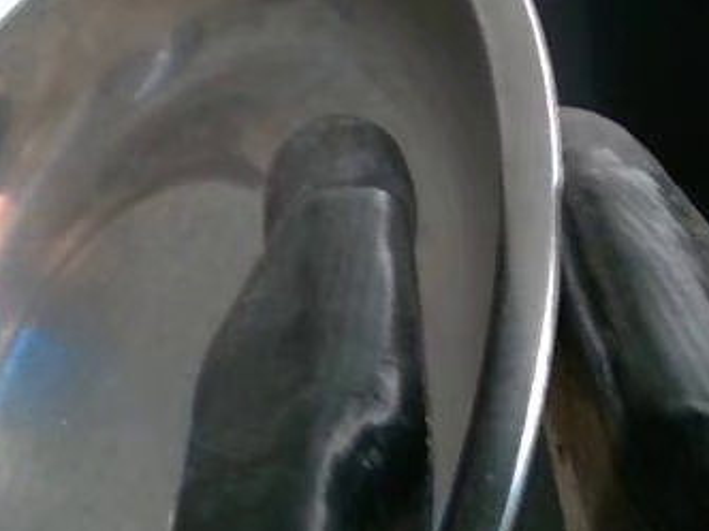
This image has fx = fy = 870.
Is point (626, 216) nearer to the camera than point (142, 525), or the other way round? Answer in a sentence.
Point (142, 525) and point (626, 216) differ in depth, and the closer of them is point (626, 216).

Assess if point (406, 60) is at a larger distance from the camera than point (246, 99).
No

Not the pixel distance, the real one: how far is point (487, 376) from point (142, 525) (cm)? Round it. Answer in a sentence.
The Euclidean distance from point (487, 376) to point (142, 525) measures 9 centimeters.

Guess how far point (487, 376) is from the lens. Give it in cm. Round it. Answer in a sentence.
In camera coordinates, point (487, 376) has a depth of 7 centimeters.

What's the depth of point (436, 510) in this frame (cm)? Round it. Answer in a sentence.
Relative to the camera, point (436, 510) sits at a depth of 7 centimeters.

Please report the distance between the lens and point (541, 325). Give it in cm. Round it. Answer in a sentence.
The estimated depth of point (541, 325) from the camera is 7 centimeters.

Using depth, how far is point (626, 216) from point (541, 325) (cm)? Round it. Answer in a sentence.
A straight line from point (626, 216) to point (541, 325) would be 1 centimeter long.

What's the length of the vector from point (436, 510) to point (246, 99) (cm)? Round it. Answer in a sentence.
Going straight from point (436, 510) to point (246, 99) covers 11 centimeters.

